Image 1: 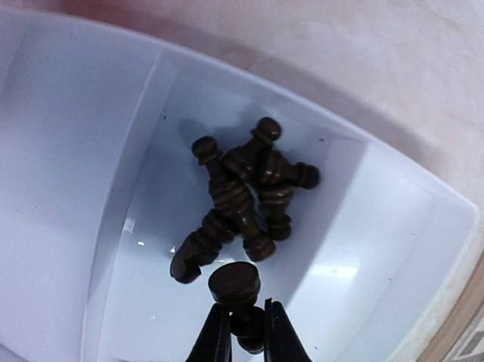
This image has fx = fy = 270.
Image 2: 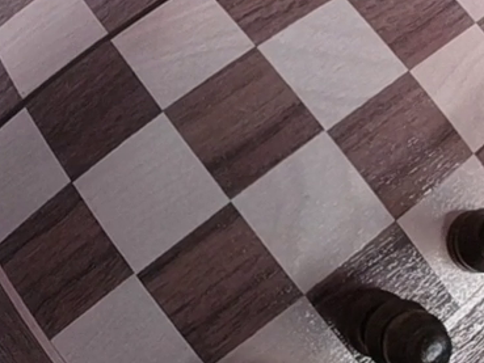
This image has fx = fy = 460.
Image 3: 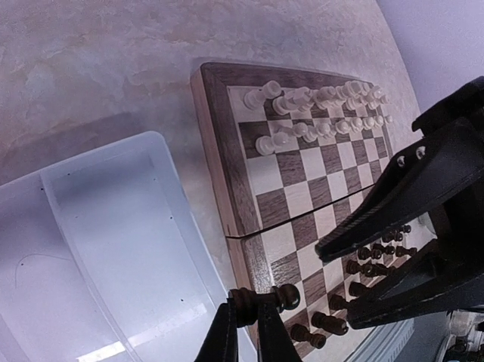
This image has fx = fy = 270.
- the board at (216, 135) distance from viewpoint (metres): 0.201
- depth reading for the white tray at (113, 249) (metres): 0.171
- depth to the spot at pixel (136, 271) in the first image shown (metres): 0.127
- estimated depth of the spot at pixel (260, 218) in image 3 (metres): 0.211
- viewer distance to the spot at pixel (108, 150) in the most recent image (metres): 0.165
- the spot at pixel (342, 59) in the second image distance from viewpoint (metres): 0.122
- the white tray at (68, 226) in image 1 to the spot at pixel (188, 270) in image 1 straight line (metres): 0.069
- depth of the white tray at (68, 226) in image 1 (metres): 0.119
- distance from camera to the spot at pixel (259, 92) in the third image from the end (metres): 0.105
